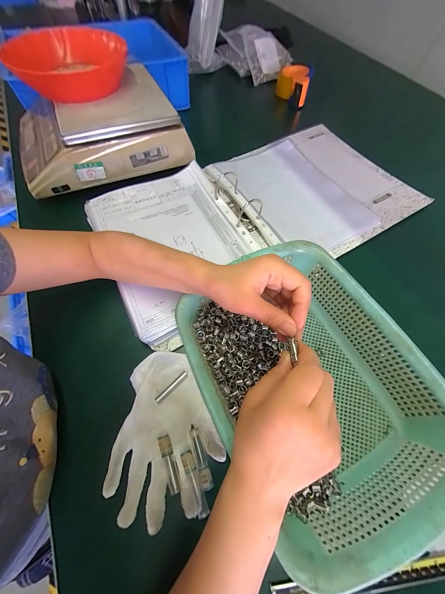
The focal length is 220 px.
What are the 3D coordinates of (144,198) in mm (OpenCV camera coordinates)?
(-150, -190, 421)

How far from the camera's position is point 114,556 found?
0.857 feet

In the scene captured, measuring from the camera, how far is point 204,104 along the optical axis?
71.4 centimetres

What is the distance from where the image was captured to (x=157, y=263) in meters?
0.259

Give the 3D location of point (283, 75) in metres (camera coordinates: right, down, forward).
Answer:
(0.174, -0.631, 0.625)

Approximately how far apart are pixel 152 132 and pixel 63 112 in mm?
146

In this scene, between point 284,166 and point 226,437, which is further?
point 284,166

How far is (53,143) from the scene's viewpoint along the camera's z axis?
1.283ft

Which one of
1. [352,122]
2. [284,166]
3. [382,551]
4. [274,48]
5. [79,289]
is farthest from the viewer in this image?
[352,122]

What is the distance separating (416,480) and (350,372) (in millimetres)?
116

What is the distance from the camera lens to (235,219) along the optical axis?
0.402m

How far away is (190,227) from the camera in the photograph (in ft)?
1.328

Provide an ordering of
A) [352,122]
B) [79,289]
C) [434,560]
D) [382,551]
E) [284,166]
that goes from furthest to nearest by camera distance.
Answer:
[352,122]
[284,166]
[79,289]
[434,560]
[382,551]

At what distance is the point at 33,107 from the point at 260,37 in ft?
2.173

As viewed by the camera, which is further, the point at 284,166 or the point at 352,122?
the point at 352,122

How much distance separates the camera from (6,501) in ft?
0.570

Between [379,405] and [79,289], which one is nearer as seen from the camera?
[379,405]

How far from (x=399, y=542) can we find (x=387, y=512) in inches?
0.89

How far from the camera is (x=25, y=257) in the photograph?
0.239 m

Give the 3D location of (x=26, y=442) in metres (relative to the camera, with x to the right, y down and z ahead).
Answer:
(-0.183, 0.136, 0.204)

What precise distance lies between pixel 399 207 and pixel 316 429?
50.9 cm

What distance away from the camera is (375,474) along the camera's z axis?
0.239 meters

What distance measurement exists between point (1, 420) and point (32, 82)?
1.678 feet
